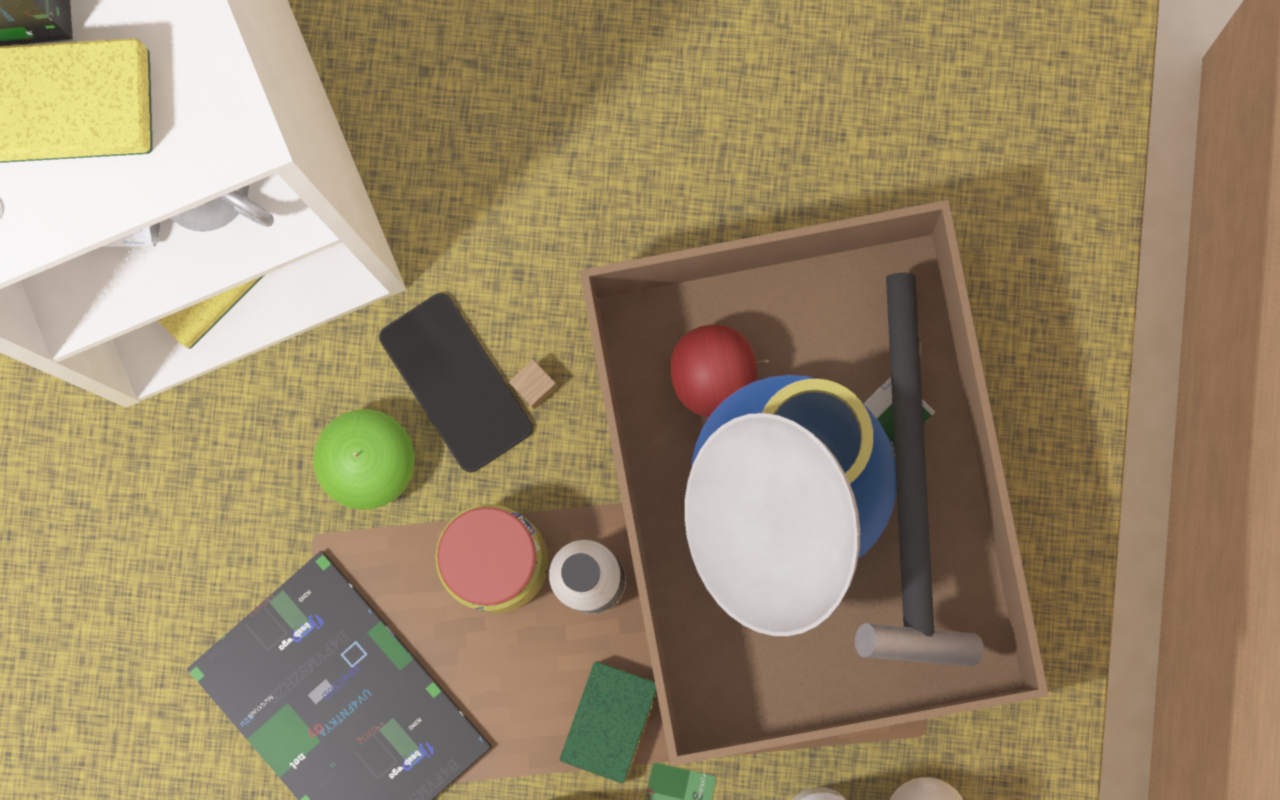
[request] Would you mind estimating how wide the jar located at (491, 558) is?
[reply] 0.09 m
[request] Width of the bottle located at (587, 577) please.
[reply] 0.06 m
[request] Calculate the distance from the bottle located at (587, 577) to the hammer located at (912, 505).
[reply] 0.27 m
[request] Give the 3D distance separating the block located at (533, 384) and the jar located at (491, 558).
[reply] 0.17 m
